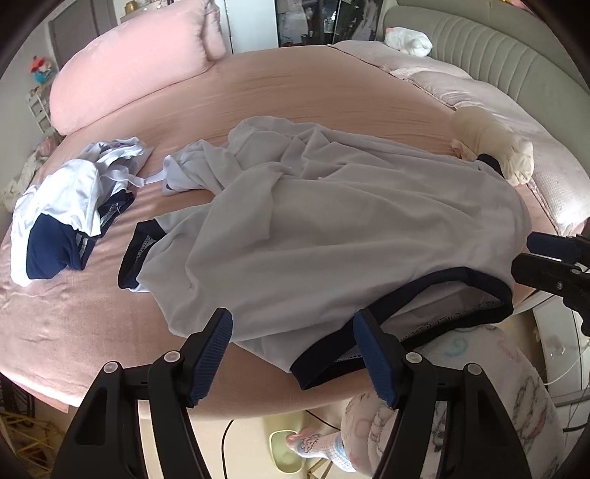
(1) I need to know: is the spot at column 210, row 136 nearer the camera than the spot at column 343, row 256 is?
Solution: no
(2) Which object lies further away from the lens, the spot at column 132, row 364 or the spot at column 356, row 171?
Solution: spot at column 356, row 171
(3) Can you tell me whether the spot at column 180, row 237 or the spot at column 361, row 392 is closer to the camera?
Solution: spot at column 361, row 392
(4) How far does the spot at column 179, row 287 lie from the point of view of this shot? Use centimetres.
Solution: 14.4
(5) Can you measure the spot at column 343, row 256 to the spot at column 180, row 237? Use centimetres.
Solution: 12.2
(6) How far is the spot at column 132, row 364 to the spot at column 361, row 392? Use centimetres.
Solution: 18.4
